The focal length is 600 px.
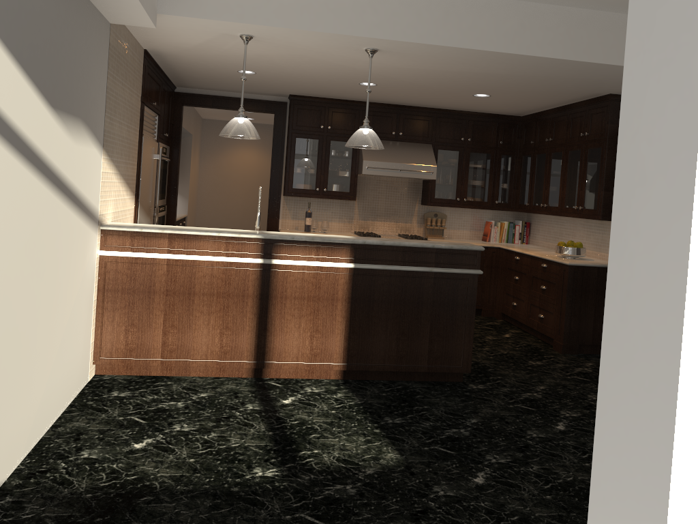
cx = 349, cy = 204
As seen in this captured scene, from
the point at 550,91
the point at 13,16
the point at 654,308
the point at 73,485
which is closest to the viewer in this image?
the point at 654,308

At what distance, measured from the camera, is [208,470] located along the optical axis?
3.03 metres

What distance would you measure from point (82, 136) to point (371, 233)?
4.44 meters

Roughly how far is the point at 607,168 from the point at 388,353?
3025mm

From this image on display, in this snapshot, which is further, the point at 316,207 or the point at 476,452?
the point at 316,207

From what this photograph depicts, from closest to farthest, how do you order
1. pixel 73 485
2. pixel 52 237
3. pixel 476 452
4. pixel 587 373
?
pixel 73 485 < pixel 52 237 < pixel 476 452 < pixel 587 373

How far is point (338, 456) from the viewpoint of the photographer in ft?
10.8

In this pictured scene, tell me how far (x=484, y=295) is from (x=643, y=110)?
7021 millimetres

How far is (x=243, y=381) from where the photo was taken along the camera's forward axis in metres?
4.44

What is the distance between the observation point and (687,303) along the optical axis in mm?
697

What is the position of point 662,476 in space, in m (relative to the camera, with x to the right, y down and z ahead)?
(0.37, 0.32, 0.71)

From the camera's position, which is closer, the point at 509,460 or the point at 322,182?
the point at 509,460

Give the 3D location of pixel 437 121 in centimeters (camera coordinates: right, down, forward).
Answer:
(113, -107, 772)

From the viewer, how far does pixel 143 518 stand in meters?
2.57

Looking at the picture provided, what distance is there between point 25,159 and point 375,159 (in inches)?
193

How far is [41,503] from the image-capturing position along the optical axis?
262 centimetres

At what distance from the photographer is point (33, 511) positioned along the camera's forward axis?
256 centimetres

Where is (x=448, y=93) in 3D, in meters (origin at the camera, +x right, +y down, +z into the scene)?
(1.09, -1.22, 6.58)

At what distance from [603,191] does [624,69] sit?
5.56 metres

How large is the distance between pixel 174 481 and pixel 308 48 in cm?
334

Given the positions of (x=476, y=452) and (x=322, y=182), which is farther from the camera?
(x=322, y=182)

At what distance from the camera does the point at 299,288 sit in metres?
4.50

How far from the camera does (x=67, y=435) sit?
3319 millimetres
